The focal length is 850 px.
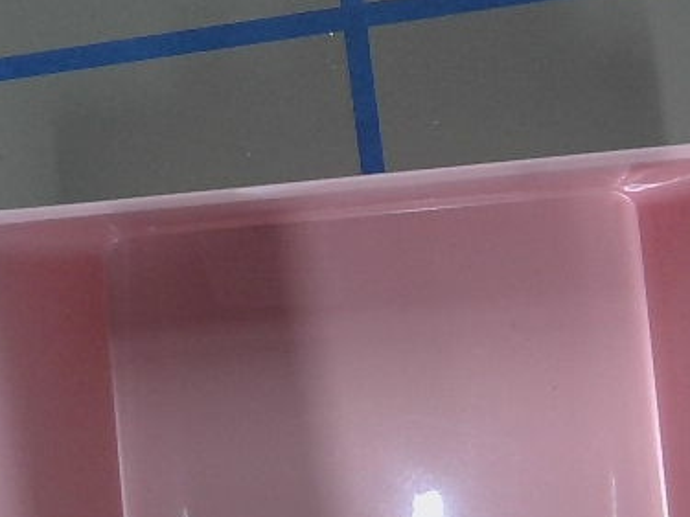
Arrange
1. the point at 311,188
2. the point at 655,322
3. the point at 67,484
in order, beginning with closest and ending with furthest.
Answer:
the point at 311,188, the point at 67,484, the point at 655,322

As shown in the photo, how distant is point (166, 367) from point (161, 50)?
5.34 inches

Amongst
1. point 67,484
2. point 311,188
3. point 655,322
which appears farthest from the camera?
point 655,322

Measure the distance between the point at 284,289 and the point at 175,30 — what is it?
12.1 centimetres

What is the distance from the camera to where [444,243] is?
0.353 meters

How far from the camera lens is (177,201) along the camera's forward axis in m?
0.259

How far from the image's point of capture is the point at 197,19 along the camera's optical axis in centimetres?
35.8

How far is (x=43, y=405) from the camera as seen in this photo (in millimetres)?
307

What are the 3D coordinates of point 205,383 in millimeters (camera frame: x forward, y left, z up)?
(363, 59, -53)

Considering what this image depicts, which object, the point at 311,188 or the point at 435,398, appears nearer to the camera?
the point at 311,188

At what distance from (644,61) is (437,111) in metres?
0.087

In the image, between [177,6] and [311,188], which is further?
[177,6]

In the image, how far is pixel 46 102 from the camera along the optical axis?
364 mm

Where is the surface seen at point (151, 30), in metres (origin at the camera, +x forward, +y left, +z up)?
(0.359, 0.084, 0.098)

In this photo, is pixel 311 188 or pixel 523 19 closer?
pixel 311 188

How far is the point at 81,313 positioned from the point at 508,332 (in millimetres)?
173

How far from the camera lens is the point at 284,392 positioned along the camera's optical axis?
0.361 meters

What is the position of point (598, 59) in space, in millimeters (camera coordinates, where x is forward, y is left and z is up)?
(347, -104, 82)

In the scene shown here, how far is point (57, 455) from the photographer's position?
1.037 feet

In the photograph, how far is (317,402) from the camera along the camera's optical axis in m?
0.360

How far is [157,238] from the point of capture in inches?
14.21

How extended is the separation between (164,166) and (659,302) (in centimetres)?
21.0

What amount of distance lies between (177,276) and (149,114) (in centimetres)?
7.1
